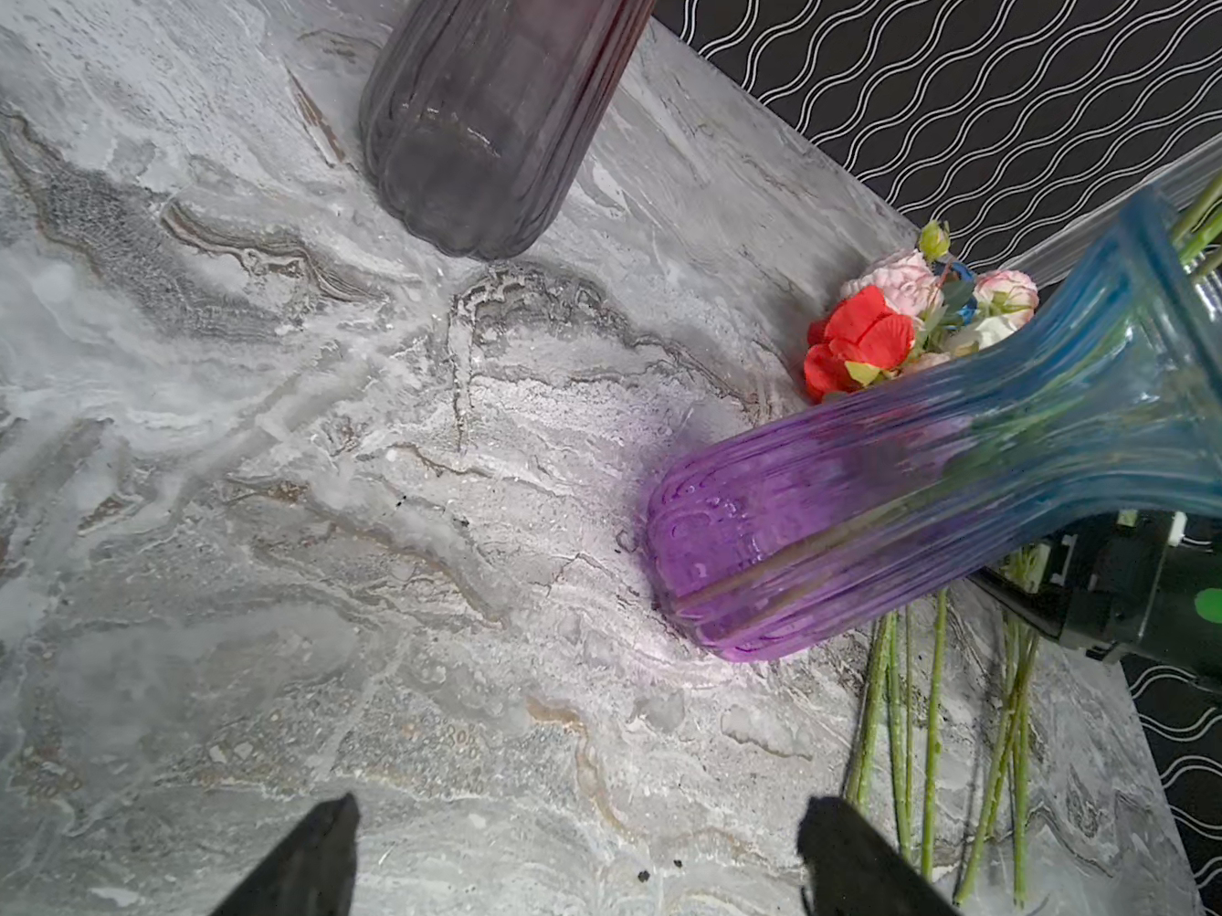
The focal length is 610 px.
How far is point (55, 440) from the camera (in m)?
0.20
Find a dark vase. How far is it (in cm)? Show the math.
Position in the image: (504, 57)
Edges: (390, 38), (592, 135)
Size in pixels = sqrt((592 - 390)^2 + (135 - 38)^2) = 224 px
Real size: about 9.2 cm
Distance = focal length * real size / size in pixels = 610 * 9.2 / 224 = 25.1 cm
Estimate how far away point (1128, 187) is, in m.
0.74
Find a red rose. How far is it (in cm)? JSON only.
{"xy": [864, 338], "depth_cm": 42.3}
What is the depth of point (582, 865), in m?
0.24
